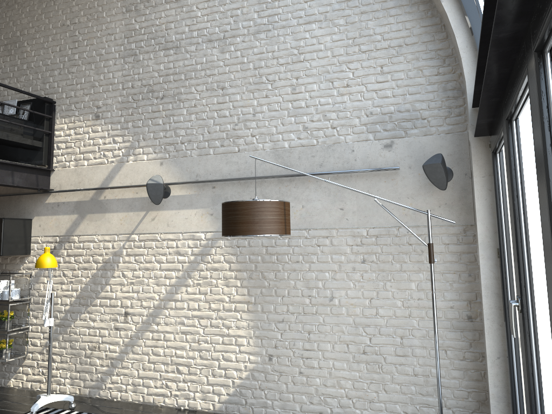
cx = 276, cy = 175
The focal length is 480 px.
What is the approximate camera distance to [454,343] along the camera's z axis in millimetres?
3905

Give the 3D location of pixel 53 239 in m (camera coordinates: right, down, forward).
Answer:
(-2.57, 0.74, 5.51)

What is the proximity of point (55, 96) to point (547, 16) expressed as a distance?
5.62m

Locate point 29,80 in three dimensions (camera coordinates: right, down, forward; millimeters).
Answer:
(-3078, -1198, 5954)

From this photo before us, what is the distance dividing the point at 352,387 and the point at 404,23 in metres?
3.28

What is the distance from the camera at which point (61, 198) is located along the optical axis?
5544 millimetres

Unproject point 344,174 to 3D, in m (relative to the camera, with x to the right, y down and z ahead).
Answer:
(0.63, -0.01, 4.39)

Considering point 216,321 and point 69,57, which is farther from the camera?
point 69,57

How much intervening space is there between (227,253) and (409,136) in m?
2.06

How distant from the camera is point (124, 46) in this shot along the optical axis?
549cm

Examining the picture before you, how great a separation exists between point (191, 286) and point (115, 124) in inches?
80.3

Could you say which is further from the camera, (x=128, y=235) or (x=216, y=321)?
(x=128, y=235)

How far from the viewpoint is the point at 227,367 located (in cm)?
457

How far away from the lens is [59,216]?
5527 millimetres

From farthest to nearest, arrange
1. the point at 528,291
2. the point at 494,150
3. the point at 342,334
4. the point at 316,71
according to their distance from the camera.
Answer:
the point at 316,71 > the point at 342,334 > the point at 494,150 > the point at 528,291

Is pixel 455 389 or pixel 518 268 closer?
pixel 518 268

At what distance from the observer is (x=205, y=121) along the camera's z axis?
4.98m

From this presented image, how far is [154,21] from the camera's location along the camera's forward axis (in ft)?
17.6

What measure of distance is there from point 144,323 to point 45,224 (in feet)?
5.75

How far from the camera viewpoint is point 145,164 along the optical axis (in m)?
5.18

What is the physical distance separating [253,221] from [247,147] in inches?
52.9

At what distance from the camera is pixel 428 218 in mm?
3730

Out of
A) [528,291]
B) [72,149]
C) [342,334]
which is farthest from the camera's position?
[72,149]
